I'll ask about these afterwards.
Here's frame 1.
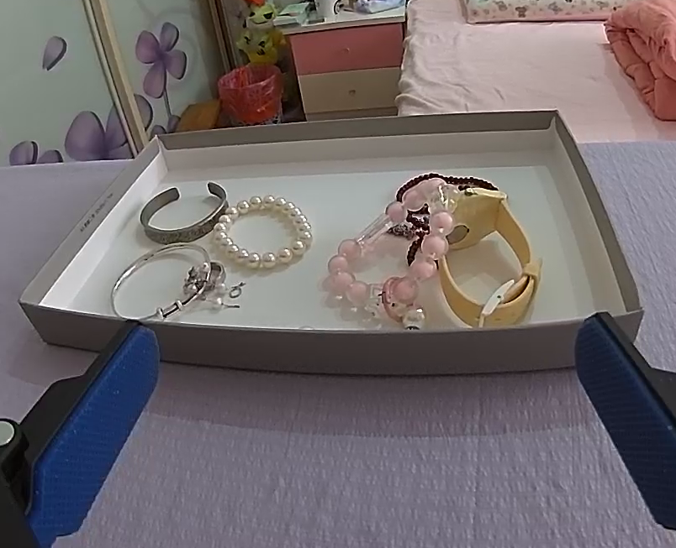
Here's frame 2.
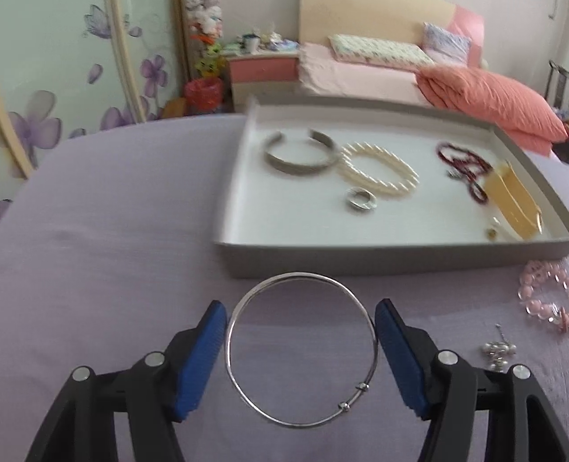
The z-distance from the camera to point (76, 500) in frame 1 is 8 cm.
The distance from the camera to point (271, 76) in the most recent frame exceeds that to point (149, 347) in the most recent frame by 146 cm.
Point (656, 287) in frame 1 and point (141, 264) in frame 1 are 32 cm apart.
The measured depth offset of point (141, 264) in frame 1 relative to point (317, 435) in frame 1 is 11 cm.
